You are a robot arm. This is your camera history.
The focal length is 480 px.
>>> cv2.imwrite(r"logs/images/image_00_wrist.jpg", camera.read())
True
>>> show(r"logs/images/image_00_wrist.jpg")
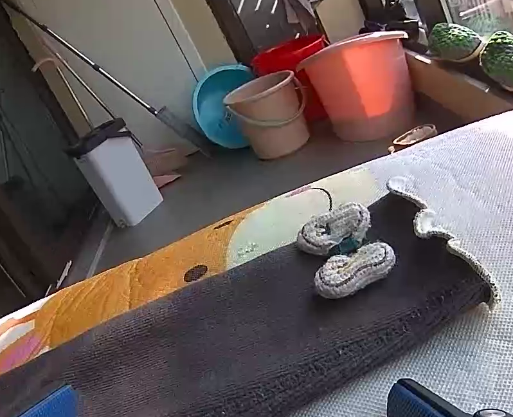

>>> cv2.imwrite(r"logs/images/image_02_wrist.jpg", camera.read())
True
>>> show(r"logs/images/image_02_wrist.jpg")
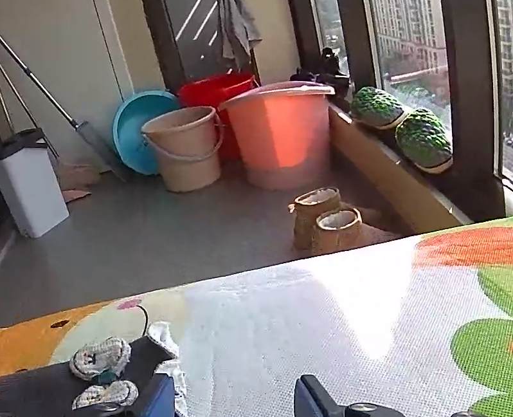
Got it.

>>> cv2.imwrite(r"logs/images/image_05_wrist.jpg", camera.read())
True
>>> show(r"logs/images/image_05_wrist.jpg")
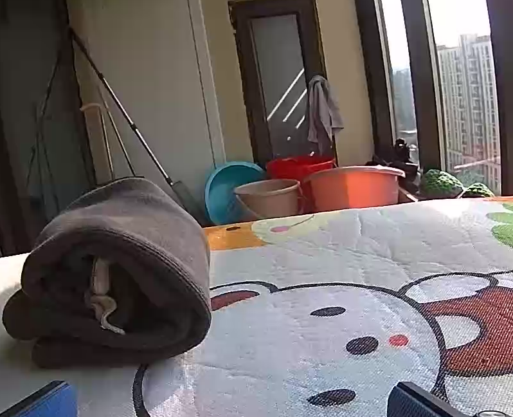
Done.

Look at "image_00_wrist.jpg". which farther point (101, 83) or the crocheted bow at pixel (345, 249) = point (101, 83)
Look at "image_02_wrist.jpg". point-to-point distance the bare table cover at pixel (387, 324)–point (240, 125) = 1.460 meters
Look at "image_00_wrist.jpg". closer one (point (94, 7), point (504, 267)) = point (504, 267)
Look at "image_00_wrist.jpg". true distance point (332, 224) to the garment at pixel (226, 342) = 0.069 meters
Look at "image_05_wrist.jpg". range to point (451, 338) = 0.246 meters
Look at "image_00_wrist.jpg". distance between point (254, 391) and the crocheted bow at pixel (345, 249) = 0.072 meters
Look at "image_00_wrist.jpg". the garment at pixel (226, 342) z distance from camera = 0.193 meters
